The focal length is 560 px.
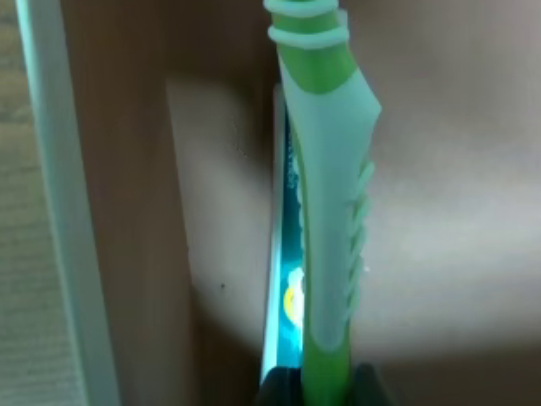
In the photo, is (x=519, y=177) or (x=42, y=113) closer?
(x=42, y=113)

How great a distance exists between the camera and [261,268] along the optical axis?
170 millimetres

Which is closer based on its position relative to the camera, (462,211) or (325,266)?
(325,266)

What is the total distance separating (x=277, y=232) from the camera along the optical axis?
0.161 metres

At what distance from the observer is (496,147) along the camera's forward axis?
0.165 meters

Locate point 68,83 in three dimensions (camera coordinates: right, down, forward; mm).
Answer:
(-28, -17, 80)

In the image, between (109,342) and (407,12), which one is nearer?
(109,342)

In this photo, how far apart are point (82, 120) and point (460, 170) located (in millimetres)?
118

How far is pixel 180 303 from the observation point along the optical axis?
0.153 m

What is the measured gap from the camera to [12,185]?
0.549 ft

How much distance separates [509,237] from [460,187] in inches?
0.88

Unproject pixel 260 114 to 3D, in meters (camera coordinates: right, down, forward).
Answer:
(-0.003, -0.025, 0.163)

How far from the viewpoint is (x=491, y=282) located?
0.171 meters

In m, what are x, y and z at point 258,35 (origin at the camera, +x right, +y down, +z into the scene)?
(-0.003, -0.048, 0.159)

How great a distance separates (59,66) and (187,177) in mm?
88

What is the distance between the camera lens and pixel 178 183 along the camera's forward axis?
0.164 meters

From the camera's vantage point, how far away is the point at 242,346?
0.173 m

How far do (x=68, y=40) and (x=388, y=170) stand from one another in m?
0.108

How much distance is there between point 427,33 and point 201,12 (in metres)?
0.065

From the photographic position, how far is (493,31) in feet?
0.524
